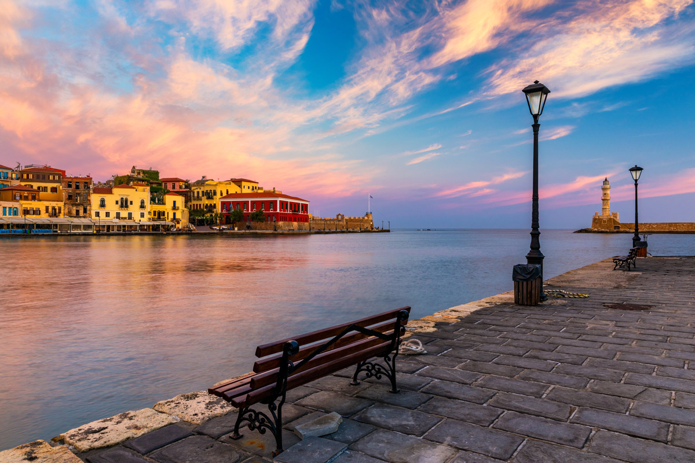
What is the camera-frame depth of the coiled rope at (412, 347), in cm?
555.1
